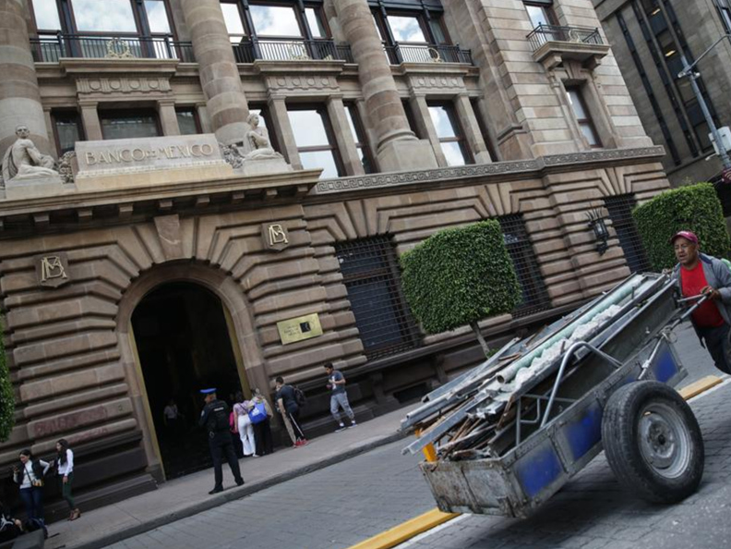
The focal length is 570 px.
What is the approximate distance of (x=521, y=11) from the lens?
24786 mm

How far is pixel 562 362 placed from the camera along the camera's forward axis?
14.3 feet

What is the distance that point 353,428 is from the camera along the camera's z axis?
14.9 meters

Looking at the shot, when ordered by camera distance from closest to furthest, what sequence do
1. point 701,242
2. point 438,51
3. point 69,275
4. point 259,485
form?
point 259,485 → point 69,275 → point 701,242 → point 438,51

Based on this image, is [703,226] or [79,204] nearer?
[79,204]

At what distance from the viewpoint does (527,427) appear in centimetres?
437

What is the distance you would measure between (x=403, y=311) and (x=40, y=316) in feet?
33.0

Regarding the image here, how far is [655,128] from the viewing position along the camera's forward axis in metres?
43.3

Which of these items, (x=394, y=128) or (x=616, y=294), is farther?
(x=394, y=128)

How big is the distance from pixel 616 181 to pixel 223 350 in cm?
1736

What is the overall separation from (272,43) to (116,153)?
8.15 metres

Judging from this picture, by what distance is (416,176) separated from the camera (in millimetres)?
19307

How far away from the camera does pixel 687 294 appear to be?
5.59 metres

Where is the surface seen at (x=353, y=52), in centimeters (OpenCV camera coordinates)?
(-42, -822, 2104)

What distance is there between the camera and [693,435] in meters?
4.43

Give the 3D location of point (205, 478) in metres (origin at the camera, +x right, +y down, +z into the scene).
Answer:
(-3.63, 4.62, 12.92)

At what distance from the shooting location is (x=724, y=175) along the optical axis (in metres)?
23.7

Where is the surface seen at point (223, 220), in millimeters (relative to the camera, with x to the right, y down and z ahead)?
(-3898, -1487, 15694)

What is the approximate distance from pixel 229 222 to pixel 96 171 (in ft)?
11.5

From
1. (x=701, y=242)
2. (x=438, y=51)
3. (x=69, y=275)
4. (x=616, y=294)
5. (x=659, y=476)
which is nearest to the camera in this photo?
(x=659, y=476)

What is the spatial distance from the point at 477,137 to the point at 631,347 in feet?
62.1

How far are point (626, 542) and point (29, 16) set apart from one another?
20101mm
